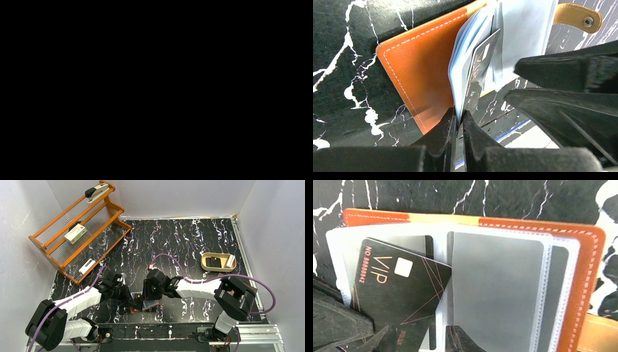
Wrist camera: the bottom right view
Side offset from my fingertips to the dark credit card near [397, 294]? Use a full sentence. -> Seen from the wrist camera, the dark credit card near [397, 294] is offset from the fingertips by 1.5 cm left.
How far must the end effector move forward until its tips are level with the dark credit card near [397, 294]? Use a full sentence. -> Looking down the gripper's axis, the fingertips are behind the dark credit card near [397, 294] by 2.6 cm.
